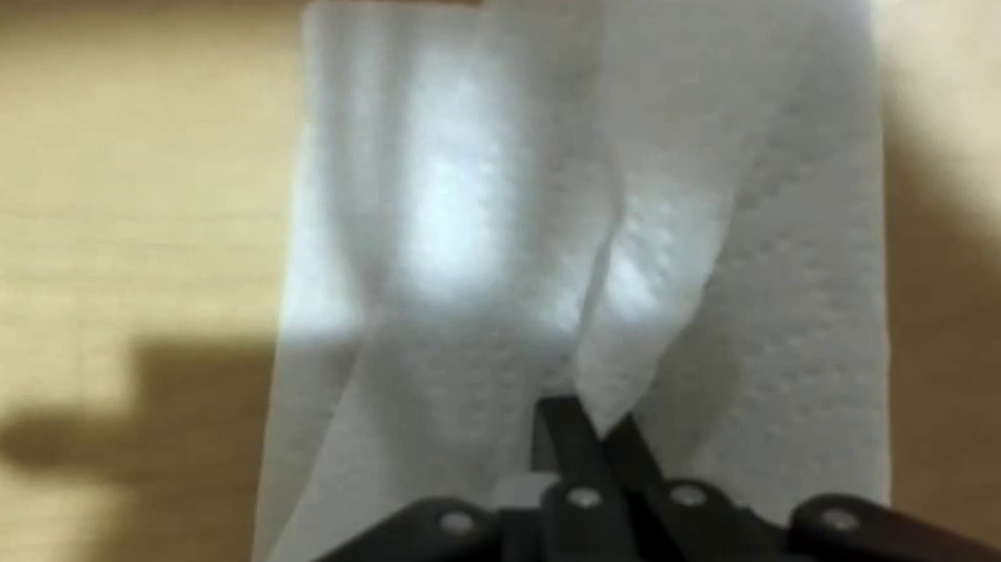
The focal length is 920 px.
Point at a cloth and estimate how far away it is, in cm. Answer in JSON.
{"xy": [545, 236], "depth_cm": 16.8}
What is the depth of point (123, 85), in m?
0.175
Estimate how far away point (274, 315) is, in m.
0.178
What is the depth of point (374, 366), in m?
0.175
